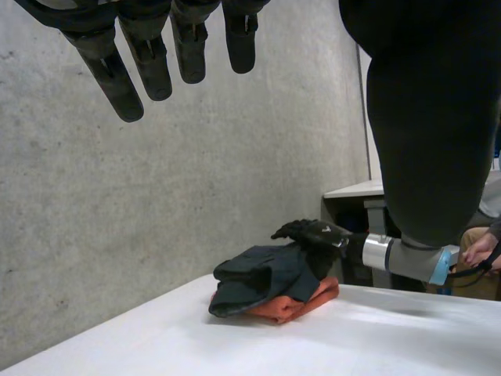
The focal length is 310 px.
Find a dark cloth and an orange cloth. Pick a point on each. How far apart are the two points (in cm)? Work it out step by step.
Dark cloth: at (267, 272), depth ≈ 59.5 cm
Orange cloth: at (282, 309), depth ≈ 56.2 cm
Gap across the image ≈ 6.6 cm
Depth gap = 59.5 - 56.2 = 3.3 cm
Straight-line distance = √(gap across the image² + depth gap²) = √(6.6² + 3.3²) = 7.4 cm
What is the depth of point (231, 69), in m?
1.137
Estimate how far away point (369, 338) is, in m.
0.491
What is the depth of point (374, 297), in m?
0.638
